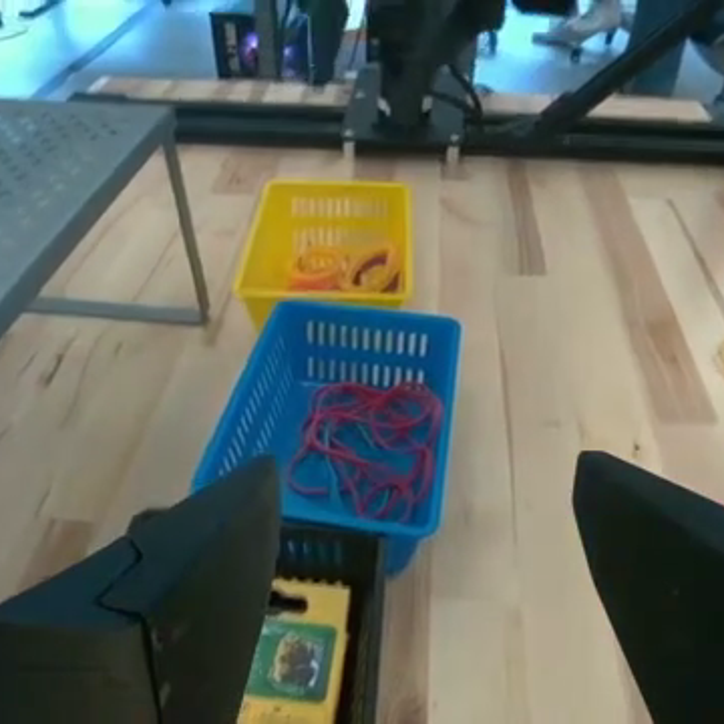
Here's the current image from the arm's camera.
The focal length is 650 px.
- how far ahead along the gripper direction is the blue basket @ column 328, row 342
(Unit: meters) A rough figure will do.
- Approx. 0.29 meters
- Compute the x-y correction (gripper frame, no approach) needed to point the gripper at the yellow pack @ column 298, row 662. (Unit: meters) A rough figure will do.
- Left by 0.04 meters and down by 0.16 meters
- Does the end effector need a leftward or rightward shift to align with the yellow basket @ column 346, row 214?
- Left
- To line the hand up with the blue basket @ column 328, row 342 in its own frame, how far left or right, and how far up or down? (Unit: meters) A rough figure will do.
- Left by 0.04 meters and down by 0.07 meters
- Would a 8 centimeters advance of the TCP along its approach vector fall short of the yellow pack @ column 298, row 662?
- Yep
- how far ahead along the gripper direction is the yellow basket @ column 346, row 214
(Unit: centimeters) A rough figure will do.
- Approx. 44 centimeters
